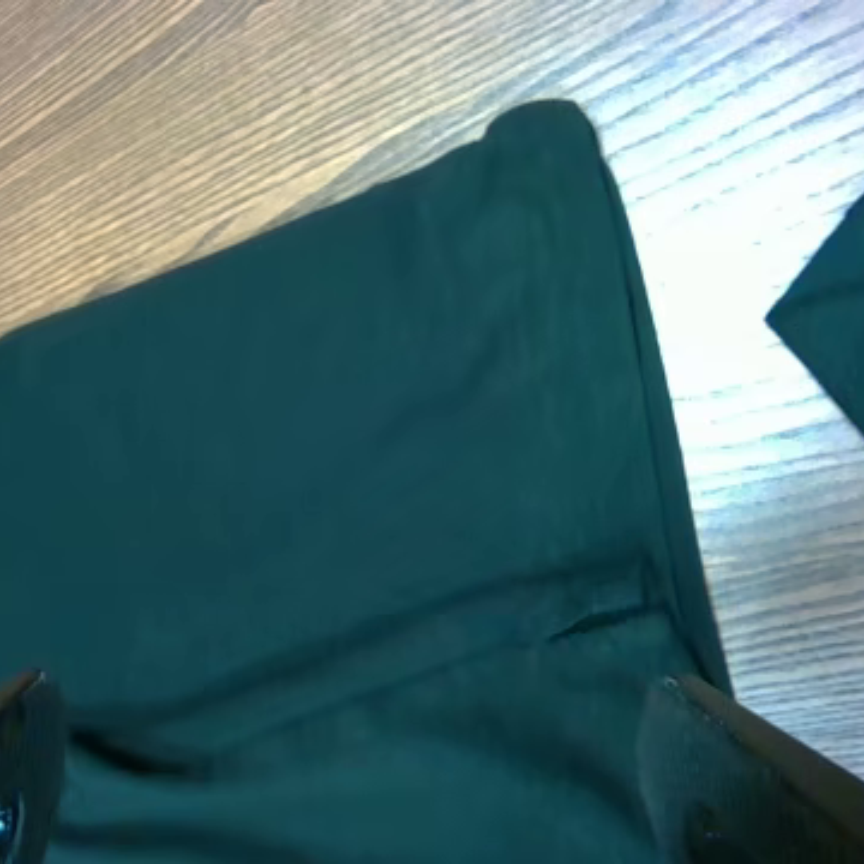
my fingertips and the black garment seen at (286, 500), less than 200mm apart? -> no
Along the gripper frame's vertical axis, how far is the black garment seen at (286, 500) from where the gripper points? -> down: 94mm
